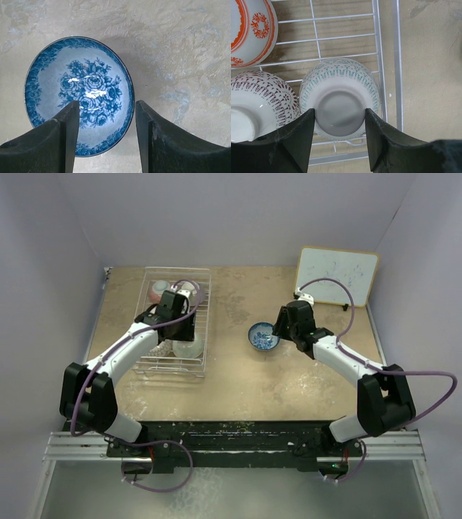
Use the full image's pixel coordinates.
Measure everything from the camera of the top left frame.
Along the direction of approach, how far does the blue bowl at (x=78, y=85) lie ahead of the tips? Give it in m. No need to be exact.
0.08 metres
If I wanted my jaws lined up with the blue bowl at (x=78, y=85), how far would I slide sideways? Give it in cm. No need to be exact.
3 centimetres left
